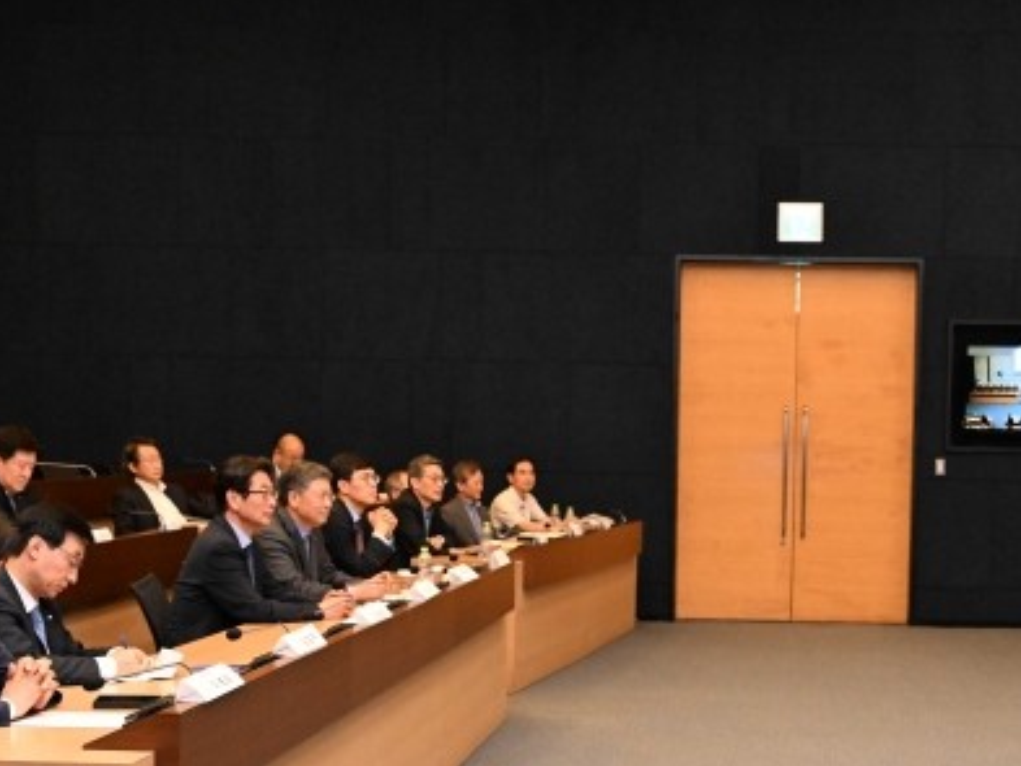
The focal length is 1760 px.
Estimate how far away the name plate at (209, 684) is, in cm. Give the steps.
Edge pixels: (174, 698), (241, 675)
True size ≈ 15.8 cm
Apparent size = √((241 - 174)² + (698 - 675)²) = 71 px
Distance from the camera = focal length · true size / apparent size = 1760 · 15.8 / 71 = 391.7 cm
